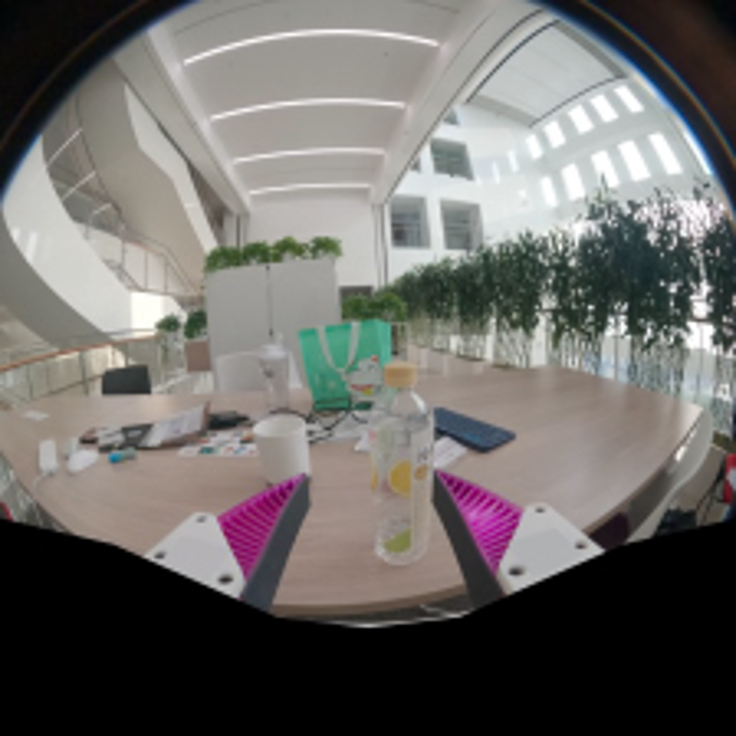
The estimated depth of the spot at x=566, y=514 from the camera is 0.3 m.
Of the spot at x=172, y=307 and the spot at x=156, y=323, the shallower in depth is the spot at x=156, y=323.
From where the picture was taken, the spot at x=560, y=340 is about 2.3 m away.
